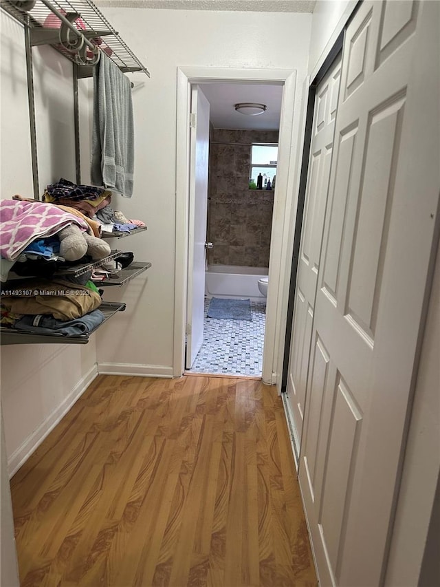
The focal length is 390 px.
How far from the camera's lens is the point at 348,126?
130 cm

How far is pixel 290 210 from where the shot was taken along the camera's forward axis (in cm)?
252

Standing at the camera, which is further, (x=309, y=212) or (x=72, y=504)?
(x=309, y=212)

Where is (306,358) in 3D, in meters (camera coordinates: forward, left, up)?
(1.95, -0.44, -0.33)

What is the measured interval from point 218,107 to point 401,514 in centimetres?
420

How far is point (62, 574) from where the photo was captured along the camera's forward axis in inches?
52.6

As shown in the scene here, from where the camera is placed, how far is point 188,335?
289 centimetres

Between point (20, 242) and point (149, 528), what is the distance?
1195 millimetres

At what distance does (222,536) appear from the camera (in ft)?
5.00

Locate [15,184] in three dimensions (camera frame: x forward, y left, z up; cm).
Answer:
(169, 89, 48)

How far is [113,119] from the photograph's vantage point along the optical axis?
1.98 metres

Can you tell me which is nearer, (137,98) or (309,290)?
(309,290)

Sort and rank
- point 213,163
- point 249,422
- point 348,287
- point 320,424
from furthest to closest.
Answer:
point 213,163
point 249,422
point 320,424
point 348,287

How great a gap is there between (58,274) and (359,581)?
1.32 meters

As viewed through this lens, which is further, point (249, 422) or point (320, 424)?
point (249, 422)

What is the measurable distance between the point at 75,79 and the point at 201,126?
0.92 m

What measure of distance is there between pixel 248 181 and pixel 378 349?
4960mm

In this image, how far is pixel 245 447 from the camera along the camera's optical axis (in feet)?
6.81

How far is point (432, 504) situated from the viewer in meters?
0.65

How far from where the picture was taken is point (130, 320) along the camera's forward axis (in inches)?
108

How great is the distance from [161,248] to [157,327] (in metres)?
0.57

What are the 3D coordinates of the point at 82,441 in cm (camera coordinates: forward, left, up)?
(206, 73, -79)

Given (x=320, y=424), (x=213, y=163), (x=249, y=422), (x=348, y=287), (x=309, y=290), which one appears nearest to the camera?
(x=348, y=287)
